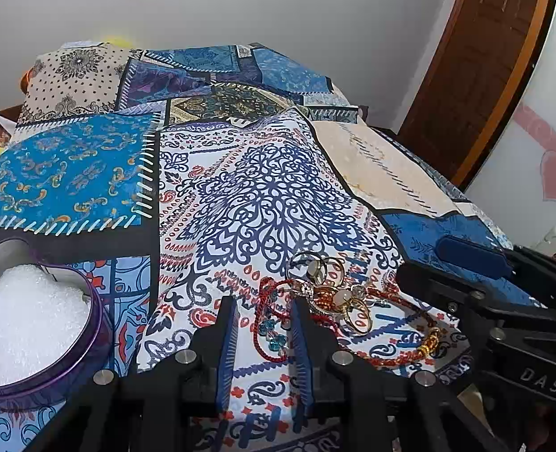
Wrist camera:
What's farther from the viewpoint: the heart-shaped tin near (37, 320) or the patchwork quilt near (273, 199)?

Probably the patchwork quilt.

What's farther from the viewpoint: point (210, 22) or point (364, 71)?

Probably point (364, 71).

What's farther from the viewpoint: point (129, 279) or point (56, 320)?

Probably point (129, 279).

What's farther from the viewpoint: point (487, 287) or point (411, 398)?

Probably point (487, 287).

What distance separates point (251, 314) from the camera? A rough figure will do.

0.12 m from the camera.

How far are the patchwork quilt near (273, 199) and the heart-shaped tin near (37, 320) from each other? A rough figure will do.

Roughly 0.16 m.

